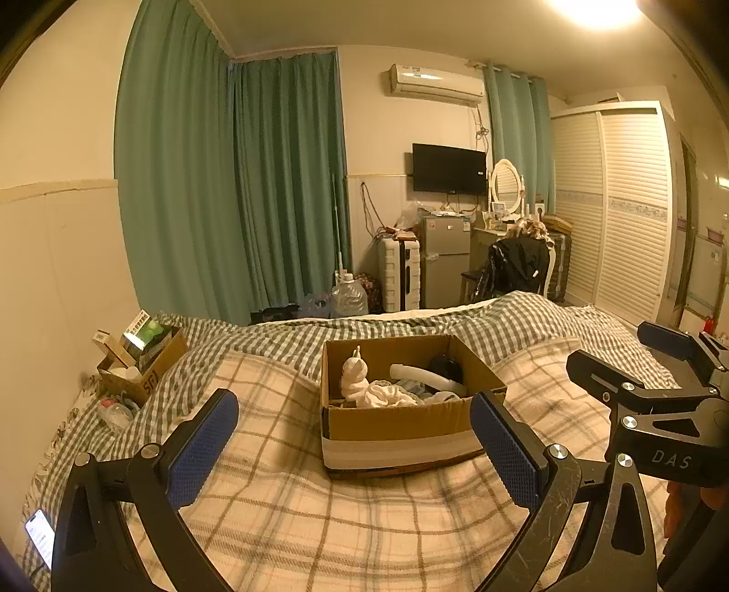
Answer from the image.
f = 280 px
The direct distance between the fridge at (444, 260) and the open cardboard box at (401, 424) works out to 79 inches.
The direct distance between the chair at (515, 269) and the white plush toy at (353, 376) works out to 54 inches.
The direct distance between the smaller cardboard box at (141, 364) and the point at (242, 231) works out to 78 inches.
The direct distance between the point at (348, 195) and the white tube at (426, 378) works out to 85 inches.
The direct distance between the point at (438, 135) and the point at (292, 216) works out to 59 inches.
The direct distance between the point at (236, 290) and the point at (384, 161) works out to 64 inches.
